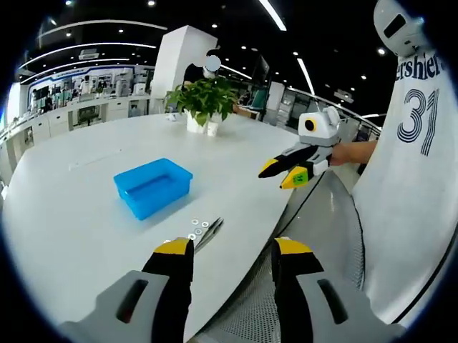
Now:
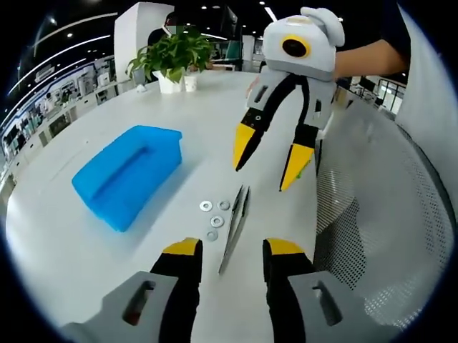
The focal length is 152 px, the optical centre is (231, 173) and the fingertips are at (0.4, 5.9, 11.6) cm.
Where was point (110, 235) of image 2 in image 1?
[131, 219]
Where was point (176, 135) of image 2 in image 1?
[189, 175]
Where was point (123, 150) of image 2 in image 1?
[152, 172]
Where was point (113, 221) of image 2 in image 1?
[139, 212]
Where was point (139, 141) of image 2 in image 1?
[163, 170]
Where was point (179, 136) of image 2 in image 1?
[191, 177]
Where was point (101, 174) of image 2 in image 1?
[134, 181]
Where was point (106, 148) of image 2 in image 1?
[141, 167]
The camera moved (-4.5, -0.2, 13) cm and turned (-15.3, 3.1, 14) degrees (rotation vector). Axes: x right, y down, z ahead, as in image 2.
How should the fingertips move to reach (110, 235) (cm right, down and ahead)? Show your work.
In image 1: (131, 219)
Lens distortion: too large to triangulate
Depth ≈ 13.6 cm
Right of the camera ≈ -15.7 cm
Down from the camera ≈ 8.1 cm
From the fingertips = (right, down, depth) − fingertips = (-15.7, 8.1, 13.6) − (0.4, 5.9, 11.6) = (-16.1, 2.2, 2.0) cm
Between the fingers? no
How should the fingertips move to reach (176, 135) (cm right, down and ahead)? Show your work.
In image 1: (189, 175)
Lens distortion: too large to triangulate
Depth ≈ 21.5 cm
Right of the camera ≈ -8.4 cm
Down from the camera ≈ -5.7 cm
From the fingertips = (right, down, depth) − fingertips = (-8.4, -5.7, 21.5) − (0.4, 5.9, 11.6) = (-8.8, -11.6, 9.9) cm
Between the fingers? no
